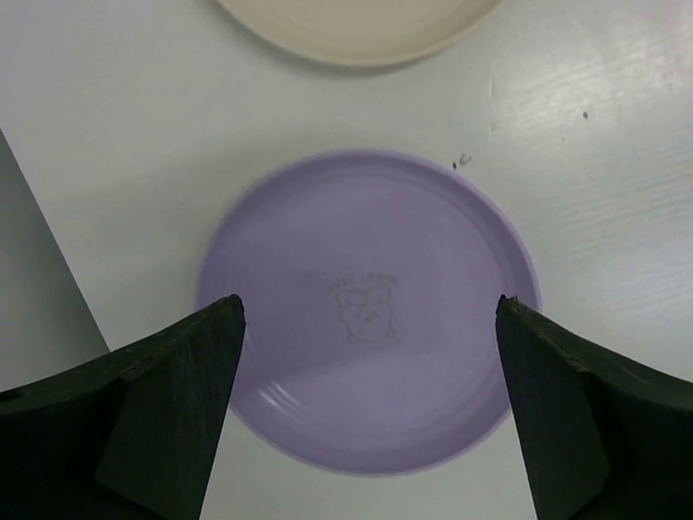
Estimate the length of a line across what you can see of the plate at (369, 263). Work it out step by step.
Real span: about 19.9 cm
Edge pixels: (318, 464), (408, 156)
Apparent span = sqrt((408 - 318)^2 + (464 - 156)^2) = 321 px
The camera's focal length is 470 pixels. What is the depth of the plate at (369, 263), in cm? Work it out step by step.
Depth = focal length * real span / apparent span = 470 * 19.9 / 321 = 29.1 cm
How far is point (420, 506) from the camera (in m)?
0.32
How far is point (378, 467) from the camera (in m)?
0.29
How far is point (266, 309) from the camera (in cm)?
29.5
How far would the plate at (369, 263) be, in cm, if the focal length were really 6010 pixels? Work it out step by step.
Depth = focal length * real span / apparent span = 6010 * 19.9 / 321 = 372.6 cm
